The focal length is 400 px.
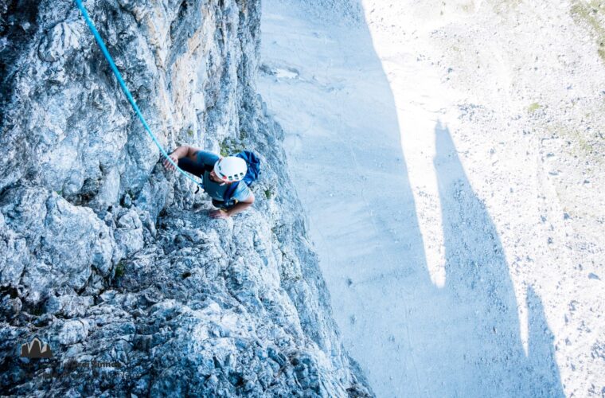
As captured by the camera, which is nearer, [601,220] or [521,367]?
[521,367]

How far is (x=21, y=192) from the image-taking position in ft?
15.9

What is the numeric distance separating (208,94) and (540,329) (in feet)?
60.1

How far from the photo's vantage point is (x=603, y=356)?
1864cm

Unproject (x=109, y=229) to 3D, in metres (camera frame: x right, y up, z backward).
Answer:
(-3.05, -0.48, -6.30)

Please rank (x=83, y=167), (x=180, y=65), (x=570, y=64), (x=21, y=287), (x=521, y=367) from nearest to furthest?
(x=21, y=287), (x=83, y=167), (x=180, y=65), (x=521, y=367), (x=570, y=64)

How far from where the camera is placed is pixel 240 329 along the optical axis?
225 inches

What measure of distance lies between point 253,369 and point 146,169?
4.27 m

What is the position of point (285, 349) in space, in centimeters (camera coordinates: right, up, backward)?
(-26, -225, -596)

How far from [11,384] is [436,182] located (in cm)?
2012

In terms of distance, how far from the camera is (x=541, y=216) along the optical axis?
21.5 m

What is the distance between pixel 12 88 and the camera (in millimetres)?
4590

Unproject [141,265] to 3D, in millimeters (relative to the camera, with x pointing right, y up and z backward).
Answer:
(-2655, -1095, -6574)

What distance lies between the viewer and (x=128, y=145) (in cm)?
696

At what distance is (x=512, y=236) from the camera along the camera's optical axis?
20.7 meters

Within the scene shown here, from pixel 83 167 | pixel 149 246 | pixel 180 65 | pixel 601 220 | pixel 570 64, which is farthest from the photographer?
pixel 570 64

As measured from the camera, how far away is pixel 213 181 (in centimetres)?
737

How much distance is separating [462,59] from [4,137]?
27.0m

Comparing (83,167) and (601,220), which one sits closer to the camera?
(83,167)

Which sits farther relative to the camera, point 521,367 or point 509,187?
point 509,187

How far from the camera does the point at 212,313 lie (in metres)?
5.88

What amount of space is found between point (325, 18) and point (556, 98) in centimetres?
1556

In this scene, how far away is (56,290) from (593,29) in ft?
108
